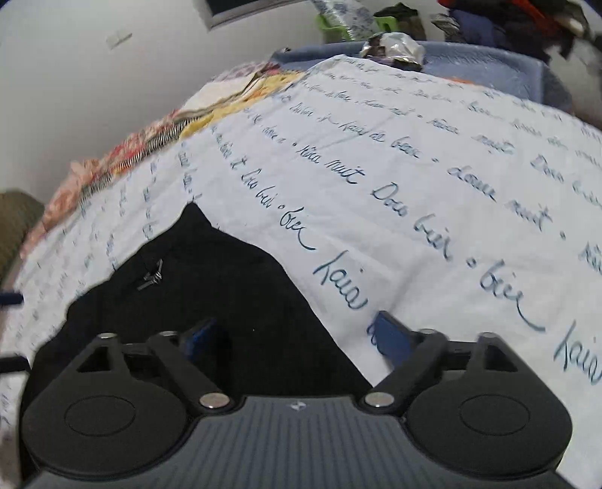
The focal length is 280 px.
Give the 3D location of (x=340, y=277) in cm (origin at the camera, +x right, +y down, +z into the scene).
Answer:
(2.5, 1.5, 17.3)

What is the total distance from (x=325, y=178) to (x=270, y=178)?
0.062 m

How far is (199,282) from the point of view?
18.5cm

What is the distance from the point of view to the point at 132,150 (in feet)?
2.846

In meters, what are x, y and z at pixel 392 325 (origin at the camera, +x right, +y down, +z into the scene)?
(0.040, 0.031, 0.113)

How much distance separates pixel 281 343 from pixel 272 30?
223.6 cm

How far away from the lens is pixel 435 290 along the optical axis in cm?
14.3

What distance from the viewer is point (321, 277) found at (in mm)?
178

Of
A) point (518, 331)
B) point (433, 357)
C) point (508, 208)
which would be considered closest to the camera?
point (433, 357)

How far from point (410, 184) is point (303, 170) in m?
0.109

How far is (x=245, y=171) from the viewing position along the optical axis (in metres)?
0.311

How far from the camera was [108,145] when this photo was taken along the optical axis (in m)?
1.530

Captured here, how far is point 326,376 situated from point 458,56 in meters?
0.804

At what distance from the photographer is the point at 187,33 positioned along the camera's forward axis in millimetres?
1376

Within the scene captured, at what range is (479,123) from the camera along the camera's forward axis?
0.236m

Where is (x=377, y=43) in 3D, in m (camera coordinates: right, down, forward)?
(0.220, -0.597, 0.614)

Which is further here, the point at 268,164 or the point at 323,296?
the point at 268,164

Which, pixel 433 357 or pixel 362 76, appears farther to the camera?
pixel 362 76

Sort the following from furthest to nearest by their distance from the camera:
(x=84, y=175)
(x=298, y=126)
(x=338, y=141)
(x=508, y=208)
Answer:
(x=84, y=175), (x=298, y=126), (x=338, y=141), (x=508, y=208)

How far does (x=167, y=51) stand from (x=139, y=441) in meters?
2.135

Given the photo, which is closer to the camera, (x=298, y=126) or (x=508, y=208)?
(x=508, y=208)

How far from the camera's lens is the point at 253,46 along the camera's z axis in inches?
63.60

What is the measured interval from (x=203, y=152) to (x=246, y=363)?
35.8cm
